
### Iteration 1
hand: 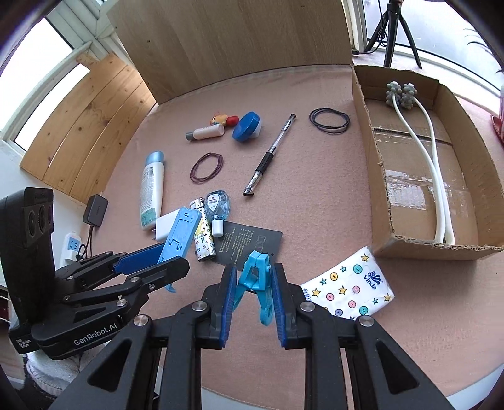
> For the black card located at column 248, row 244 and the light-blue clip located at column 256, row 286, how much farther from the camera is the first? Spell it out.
Ten centimetres
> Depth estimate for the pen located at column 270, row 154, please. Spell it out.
Twenty-four centimetres

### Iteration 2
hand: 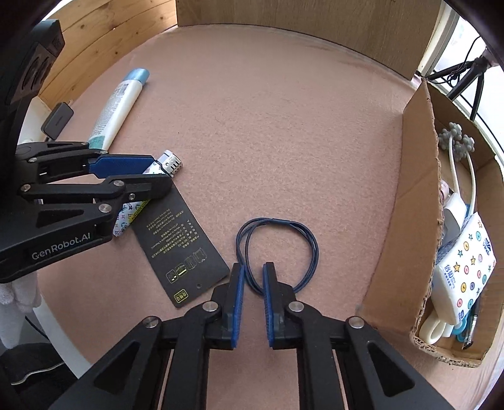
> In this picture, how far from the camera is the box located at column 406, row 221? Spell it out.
Eleven centimetres
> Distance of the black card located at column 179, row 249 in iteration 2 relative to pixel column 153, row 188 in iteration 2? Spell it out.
Five centimetres
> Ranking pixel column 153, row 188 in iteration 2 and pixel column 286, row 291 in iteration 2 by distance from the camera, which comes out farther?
Pixel column 153, row 188 in iteration 2
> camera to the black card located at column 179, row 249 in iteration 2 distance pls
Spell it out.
Thirteen centimetres
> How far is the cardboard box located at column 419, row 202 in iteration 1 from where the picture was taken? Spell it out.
Fifteen centimetres
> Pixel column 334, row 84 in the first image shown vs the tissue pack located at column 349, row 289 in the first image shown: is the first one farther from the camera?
Yes
